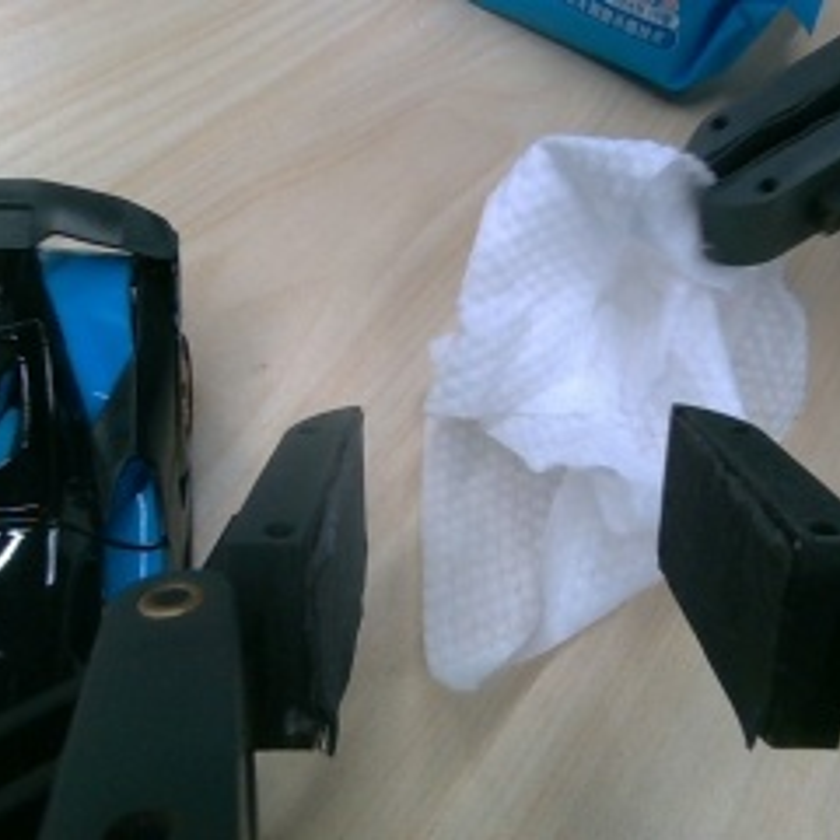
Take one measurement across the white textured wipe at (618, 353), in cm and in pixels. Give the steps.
Physical span ≈ 8.9 cm
Opposite edges: (602, 612), (632, 141)
Span in the image = √((632 − 602)² + (612 − 141)²) = 472 px
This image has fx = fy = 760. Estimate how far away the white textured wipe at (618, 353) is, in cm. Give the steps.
Depth = focal length × physical span ÷ span in the image = 760 × 8.9 ÷ 472 = 14.3 cm
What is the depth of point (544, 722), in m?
0.14
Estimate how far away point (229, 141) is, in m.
0.19
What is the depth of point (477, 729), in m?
0.14
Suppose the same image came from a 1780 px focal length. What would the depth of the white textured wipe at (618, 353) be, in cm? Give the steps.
Depth = focal length × physical span ÷ span in the image = 1780 × 8.9 ÷ 472 = 33.6 cm
